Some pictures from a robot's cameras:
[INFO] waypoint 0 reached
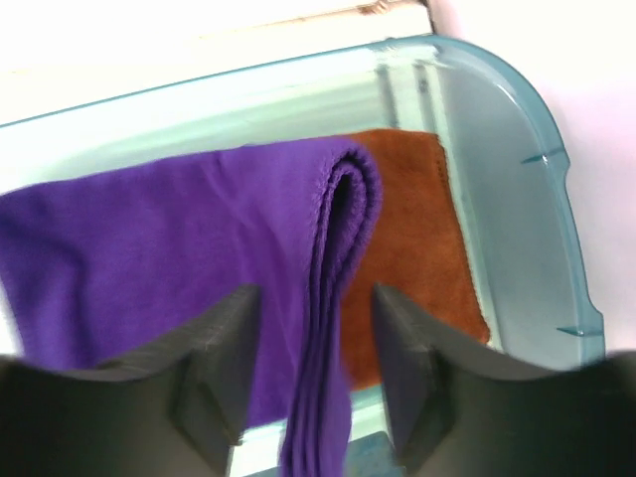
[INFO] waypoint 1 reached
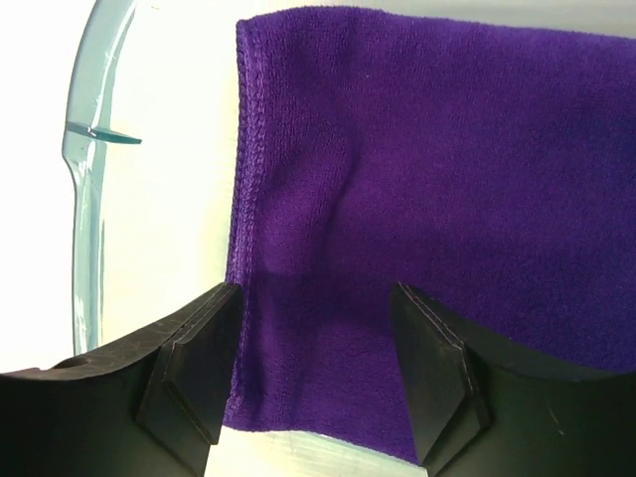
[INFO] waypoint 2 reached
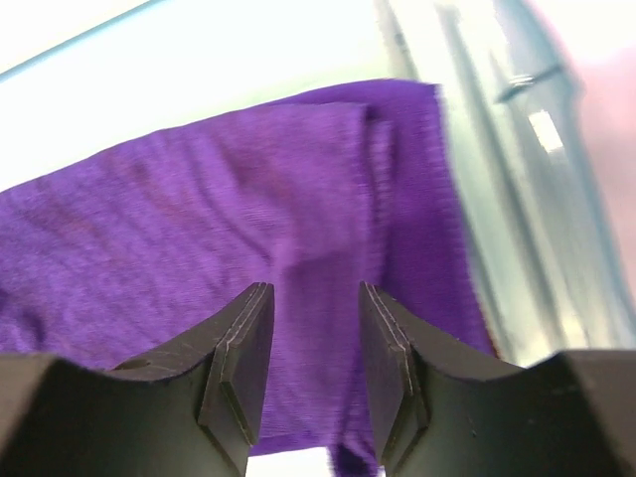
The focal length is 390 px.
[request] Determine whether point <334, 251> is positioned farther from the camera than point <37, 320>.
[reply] no
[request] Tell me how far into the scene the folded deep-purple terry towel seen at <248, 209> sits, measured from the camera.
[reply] 7 inches
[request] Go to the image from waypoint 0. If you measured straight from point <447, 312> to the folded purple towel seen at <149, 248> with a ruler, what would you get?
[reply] 8 inches
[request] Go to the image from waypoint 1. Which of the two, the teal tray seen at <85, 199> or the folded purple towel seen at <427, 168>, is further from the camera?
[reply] the teal tray
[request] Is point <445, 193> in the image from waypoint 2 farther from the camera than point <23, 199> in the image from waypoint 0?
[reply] no
